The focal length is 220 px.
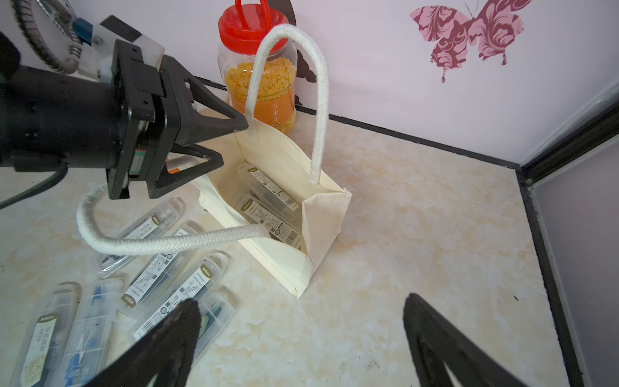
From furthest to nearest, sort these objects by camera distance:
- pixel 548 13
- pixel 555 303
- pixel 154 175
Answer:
pixel 555 303 > pixel 548 13 > pixel 154 175

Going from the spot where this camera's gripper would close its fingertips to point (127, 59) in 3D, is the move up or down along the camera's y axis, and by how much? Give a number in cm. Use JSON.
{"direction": "up", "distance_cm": 12.9}

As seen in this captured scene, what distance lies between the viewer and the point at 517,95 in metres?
0.420

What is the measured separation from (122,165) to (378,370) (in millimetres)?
358

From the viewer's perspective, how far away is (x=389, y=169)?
1.485 feet

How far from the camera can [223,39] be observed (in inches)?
12.91

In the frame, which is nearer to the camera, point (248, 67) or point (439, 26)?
point (248, 67)

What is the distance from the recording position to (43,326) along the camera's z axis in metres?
0.278

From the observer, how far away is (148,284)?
30.9 centimetres

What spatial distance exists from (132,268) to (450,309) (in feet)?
1.601

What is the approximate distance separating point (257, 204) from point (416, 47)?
406mm

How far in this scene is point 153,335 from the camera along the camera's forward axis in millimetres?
73

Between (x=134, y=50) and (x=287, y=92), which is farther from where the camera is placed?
(x=287, y=92)

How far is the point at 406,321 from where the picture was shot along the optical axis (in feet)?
0.318

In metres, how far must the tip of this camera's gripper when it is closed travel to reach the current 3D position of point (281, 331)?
0.251

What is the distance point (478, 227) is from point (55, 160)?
1.801 feet

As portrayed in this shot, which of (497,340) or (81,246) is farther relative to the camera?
(81,246)

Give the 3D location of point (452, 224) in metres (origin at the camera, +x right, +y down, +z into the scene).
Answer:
(0.275, 0.065, 0.396)

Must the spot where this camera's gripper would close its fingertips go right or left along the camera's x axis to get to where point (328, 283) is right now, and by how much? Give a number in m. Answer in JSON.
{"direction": "right", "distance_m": 0.040}

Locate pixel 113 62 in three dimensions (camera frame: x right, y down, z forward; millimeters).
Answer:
(-137, -84, 157)

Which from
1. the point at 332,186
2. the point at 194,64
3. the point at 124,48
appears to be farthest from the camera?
the point at 194,64

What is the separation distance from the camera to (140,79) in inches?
5.56

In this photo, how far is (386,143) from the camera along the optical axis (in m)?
0.490

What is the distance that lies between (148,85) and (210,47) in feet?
1.575

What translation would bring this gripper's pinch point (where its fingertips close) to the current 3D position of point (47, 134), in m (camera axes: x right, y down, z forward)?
(-0.148, -0.078, 0.030)

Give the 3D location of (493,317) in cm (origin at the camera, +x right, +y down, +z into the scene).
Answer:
(28.7, 18.2, 32.4)

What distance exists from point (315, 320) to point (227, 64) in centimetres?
39.7
